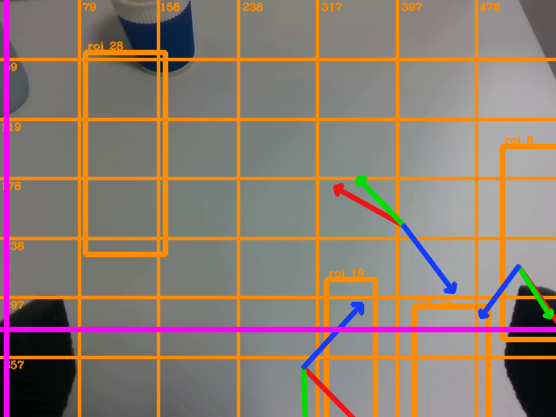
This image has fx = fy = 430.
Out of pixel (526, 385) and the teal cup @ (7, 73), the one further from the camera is the teal cup @ (7, 73).
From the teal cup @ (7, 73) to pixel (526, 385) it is 548 millimeters.
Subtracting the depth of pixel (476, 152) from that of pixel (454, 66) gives 95 millimeters.
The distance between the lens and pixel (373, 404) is 317 millimeters.
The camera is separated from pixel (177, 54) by 536 millimeters.
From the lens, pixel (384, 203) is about 439 millimeters away.
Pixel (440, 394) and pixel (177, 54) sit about 454 millimeters from each other.
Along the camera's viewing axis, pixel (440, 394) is 323 millimeters out.
